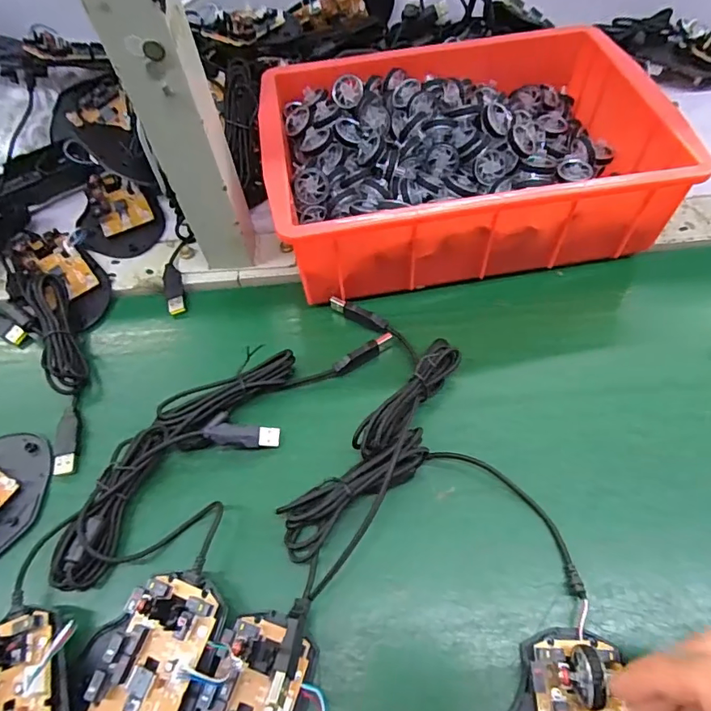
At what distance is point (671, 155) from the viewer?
1.136 feet

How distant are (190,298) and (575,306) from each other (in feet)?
0.995

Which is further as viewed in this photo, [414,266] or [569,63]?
[569,63]

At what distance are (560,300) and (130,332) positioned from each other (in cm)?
33.4

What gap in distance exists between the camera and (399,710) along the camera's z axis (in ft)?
0.817

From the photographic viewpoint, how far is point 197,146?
0.306m

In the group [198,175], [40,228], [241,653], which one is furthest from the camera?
[40,228]

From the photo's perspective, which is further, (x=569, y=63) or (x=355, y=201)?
(x=569, y=63)

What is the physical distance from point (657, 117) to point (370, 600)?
377 millimetres

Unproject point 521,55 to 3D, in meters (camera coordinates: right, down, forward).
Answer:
(0.146, -0.263, 0.433)

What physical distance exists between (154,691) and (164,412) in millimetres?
157

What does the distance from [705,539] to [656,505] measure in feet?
0.098

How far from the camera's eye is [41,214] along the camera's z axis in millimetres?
439

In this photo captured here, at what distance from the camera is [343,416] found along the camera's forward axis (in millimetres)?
339

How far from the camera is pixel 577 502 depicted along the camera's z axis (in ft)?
0.948

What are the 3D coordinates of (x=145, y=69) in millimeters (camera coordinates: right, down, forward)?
(-113, -154, 267)

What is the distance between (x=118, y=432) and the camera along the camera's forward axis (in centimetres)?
35.3

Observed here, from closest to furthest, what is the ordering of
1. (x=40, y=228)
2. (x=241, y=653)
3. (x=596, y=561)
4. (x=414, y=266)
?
(x=241, y=653)
(x=596, y=561)
(x=414, y=266)
(x=40, y=228)

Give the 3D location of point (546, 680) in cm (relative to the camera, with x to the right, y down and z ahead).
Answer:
(9.4, 16.0, 23.9)

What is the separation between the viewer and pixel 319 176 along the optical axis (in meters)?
0.375

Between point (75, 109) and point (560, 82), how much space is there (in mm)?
452

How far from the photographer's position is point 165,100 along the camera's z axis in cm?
28.1
